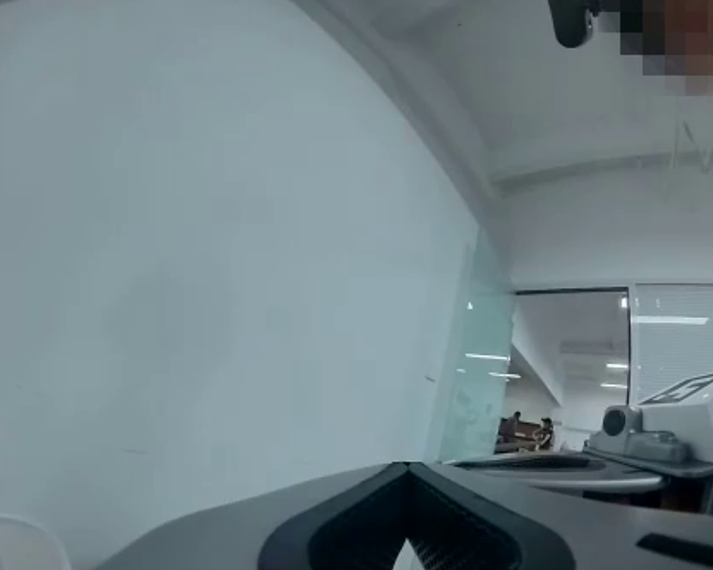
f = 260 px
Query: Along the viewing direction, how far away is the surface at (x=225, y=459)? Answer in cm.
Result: About 54.8 cm from the camera.
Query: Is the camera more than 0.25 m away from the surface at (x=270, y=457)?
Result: yes
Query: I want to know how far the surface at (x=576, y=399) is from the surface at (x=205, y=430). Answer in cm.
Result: About 536.8 cm apart.
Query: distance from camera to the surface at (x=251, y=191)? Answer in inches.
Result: 27.3 in or so.
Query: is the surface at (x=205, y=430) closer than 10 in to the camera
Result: no
